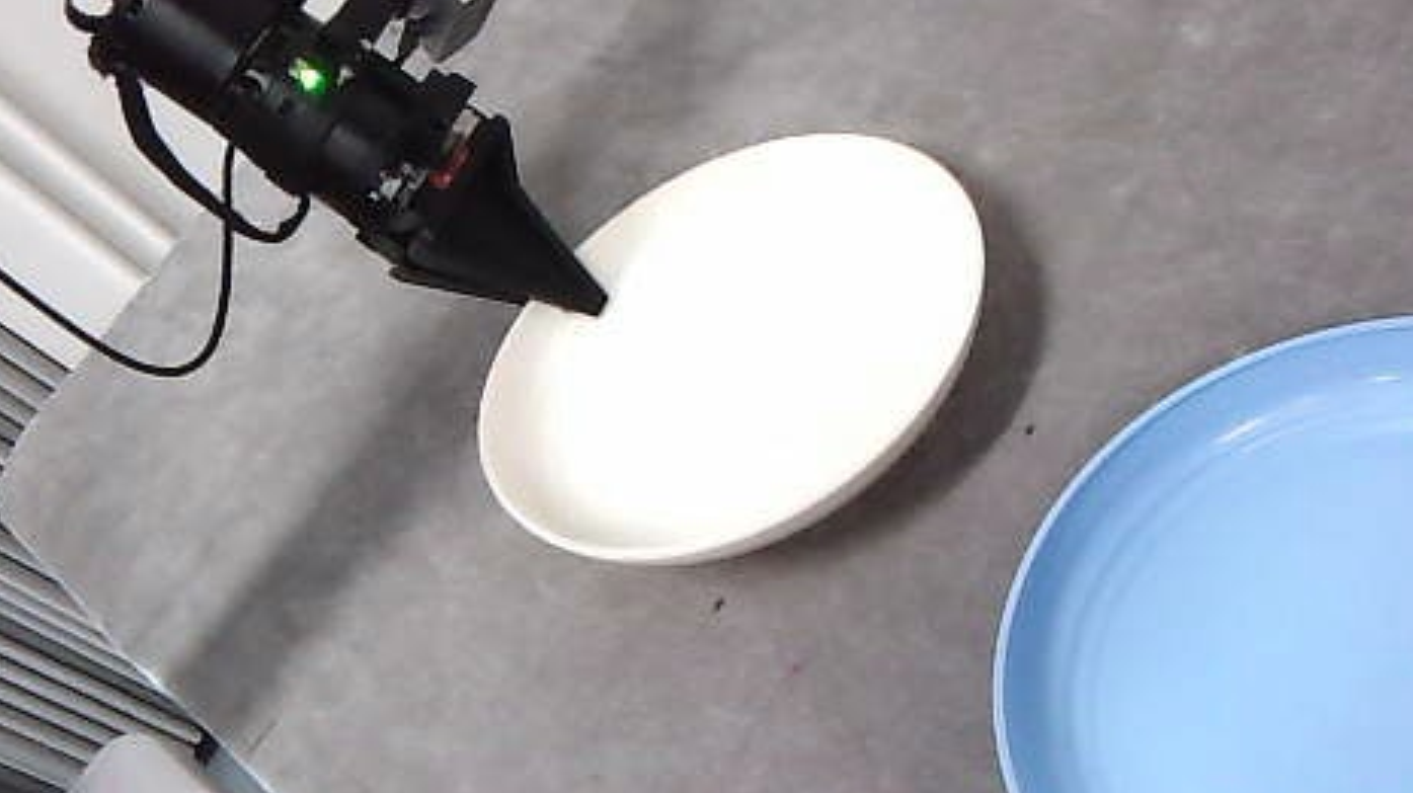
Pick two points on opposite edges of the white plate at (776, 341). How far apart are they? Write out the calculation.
Physical span ≈ 18.8 cm
Opposite edges: (550, 540), (932, 158)
Apparent span = sqrt((932 - 550)^2 + (540 - 158)^2) = 540 px
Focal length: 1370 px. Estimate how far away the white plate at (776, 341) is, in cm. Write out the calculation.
Depth = focal length * physical span / apparent span = 1370 * 18.8 / 540 = 47.7 cm
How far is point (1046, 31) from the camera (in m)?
0.531
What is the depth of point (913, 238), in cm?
47.6
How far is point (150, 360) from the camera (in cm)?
73.8
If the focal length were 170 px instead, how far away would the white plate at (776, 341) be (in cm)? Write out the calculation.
Depth = focal length * physical span / apparent span = 170 * 18.8 / 540 = 5.9 cm
